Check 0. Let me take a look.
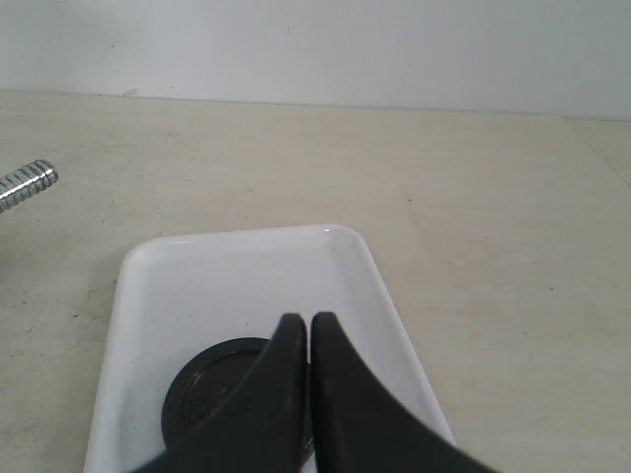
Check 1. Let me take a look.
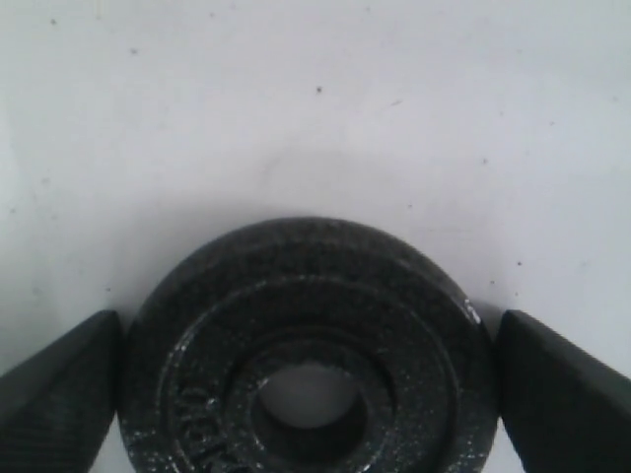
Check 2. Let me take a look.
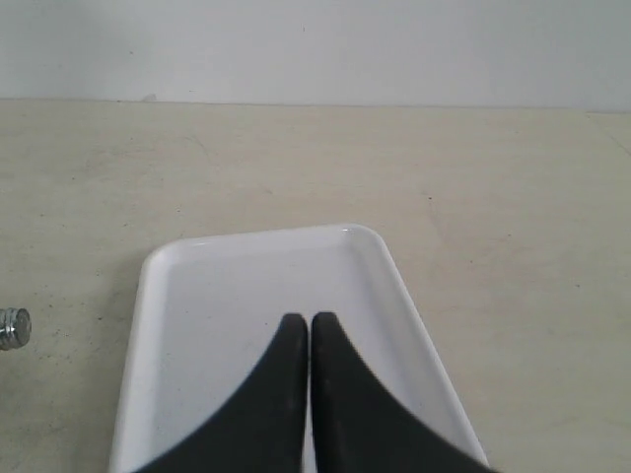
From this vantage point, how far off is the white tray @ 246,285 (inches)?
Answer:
14.8
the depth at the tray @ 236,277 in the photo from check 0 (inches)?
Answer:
15.0
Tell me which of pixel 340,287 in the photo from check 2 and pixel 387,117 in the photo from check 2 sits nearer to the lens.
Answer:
pixel 340,287 in the photo from check 2
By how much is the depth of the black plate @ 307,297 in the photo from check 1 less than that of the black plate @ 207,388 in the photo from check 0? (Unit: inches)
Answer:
7.3
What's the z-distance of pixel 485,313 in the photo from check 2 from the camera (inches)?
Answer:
14.0
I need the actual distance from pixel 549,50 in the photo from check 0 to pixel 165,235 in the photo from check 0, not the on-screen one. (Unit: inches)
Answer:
20.3
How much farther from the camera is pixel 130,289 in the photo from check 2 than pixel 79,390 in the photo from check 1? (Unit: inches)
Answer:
10.9
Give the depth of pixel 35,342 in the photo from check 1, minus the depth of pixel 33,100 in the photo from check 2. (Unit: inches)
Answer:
-20.8
